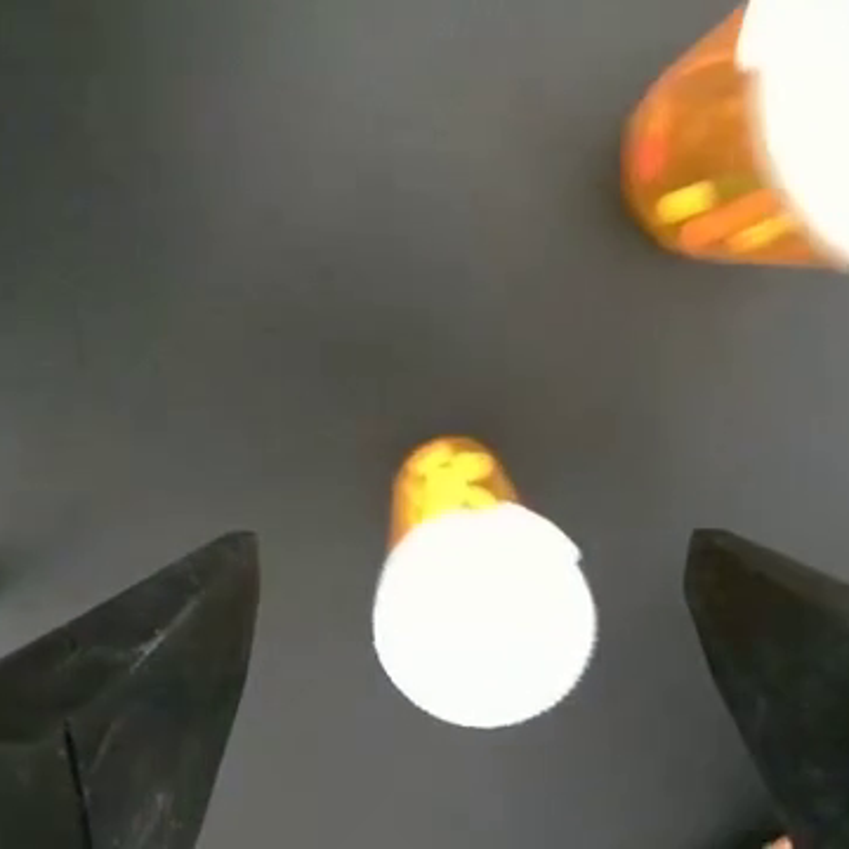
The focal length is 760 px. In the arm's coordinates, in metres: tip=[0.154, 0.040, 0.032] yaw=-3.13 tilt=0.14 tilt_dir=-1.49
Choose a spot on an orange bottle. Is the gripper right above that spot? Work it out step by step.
Orange bottle: pixel (477, 578)
Going straight down, the gripper lands at: (471, 556)
Offset right in the picture ≈ -0.001 m
Offset up in the picture ≈ 0.005 m, ignoring height (the point only appears below the landing spot because of the viewpoint)
Picture right, in the arm's axes = (cos(yaw), sin(yaw)) = (cos(-3.13), sin(-3.13)) = (-1.000, -0.012)
Picture up, in the arm's axes = (-sin(yaw), cos(yaw)) = (0.012, -1.000)
Move = offset right × picture right + offset up × picture up = -0.001 × (-1.000, -0.012) + 0.005 × (0.012, -1.000) = (0.001, -0.005) m
New position = tip + move = (0.154, 0.040) + (0.001, -0.005) = (0.155, 0.035) m
Length of the move = √(0.001² + (-0.005)²) = 0.005 m
Lined up (within 0.02 m)? 0.005 < 0.02, so yes
